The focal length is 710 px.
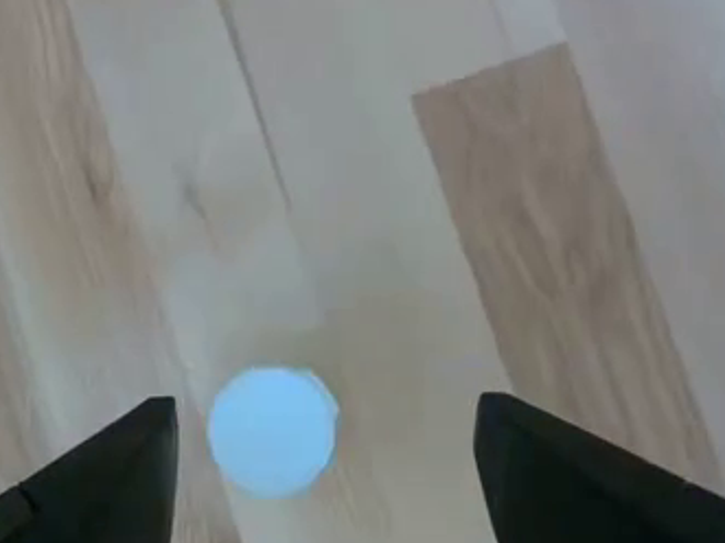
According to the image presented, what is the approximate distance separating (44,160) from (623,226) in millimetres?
170

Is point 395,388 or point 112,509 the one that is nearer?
point 112,509

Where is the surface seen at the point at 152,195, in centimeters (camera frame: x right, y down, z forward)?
(-6.3, -2.3, 20.8)

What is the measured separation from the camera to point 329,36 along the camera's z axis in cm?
21.3

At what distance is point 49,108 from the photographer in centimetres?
20.8

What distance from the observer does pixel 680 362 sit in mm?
210

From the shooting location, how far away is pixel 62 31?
21.0 centimetres

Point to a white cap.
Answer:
[272,432]

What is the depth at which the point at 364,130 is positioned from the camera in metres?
0.211

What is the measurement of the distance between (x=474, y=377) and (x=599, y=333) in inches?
1.44

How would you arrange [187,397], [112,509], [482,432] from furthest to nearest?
[187,397] → [482,432] → [112,509]

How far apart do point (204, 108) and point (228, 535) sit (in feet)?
0.416

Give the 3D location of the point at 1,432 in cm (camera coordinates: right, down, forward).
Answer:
(-11.0, 4.9, 20.1)

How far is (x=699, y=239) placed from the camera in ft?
0.696

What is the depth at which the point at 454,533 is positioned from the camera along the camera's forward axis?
204mm

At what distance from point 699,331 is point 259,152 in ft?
0.439

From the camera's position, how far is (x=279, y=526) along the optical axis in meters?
0.202

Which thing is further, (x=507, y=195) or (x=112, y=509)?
(x=507, y=195)
